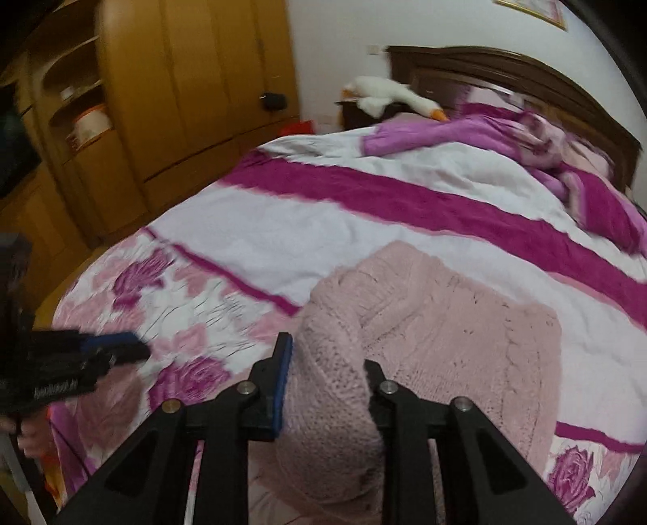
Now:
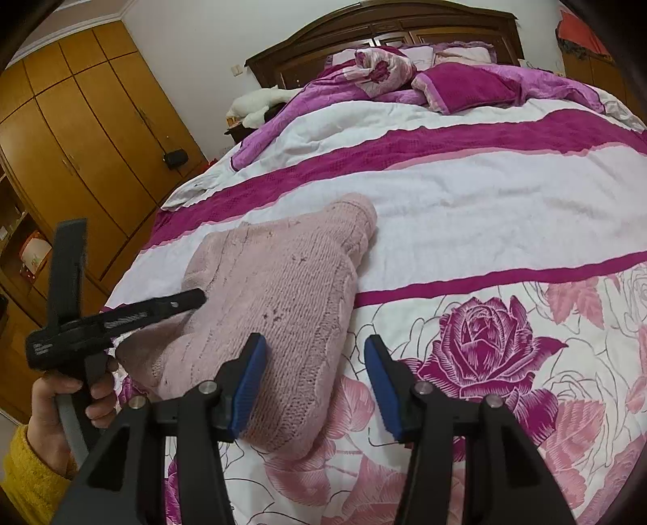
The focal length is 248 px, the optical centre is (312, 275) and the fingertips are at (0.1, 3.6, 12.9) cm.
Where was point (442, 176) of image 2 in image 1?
[587, 314]
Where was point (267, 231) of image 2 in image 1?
[471, 290]
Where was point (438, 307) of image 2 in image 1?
[561, 446]
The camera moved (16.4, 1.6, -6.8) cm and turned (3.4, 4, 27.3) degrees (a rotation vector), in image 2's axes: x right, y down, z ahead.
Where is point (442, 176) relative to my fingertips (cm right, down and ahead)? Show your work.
Match in image 1: (587, 314)
Lens distortion: too large to triangulate
Estimated depth ≈ 24.8 cm
Right of the camera ≈ 15.5 cm
Down from the camera ≈ -11.8 cm
From the fingertips = (right, down, depth) - fingertips = (15.5, -11.8, 24.8) - (0.1, 3.6, 12.9) = (15.4, -15.4, 11.9) cm
Between the fingers? no
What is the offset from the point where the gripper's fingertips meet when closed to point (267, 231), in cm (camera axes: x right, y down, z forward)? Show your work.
Match in image 1: (471, 290)
Lens distortion: too large to triangulate
Estimated depth ≈ 24.1 cm
Right of the camera ≈ -4.5 cm
Down from the camera ≈ -4.4 cm
From the fingertips = (right, down, depth) - fingertips = (-4.5, -4.4, 24.1) - (0.1, 3.6, 12.9) = (-4.6, -8.0, 11.2) cm
Between the fingers? no
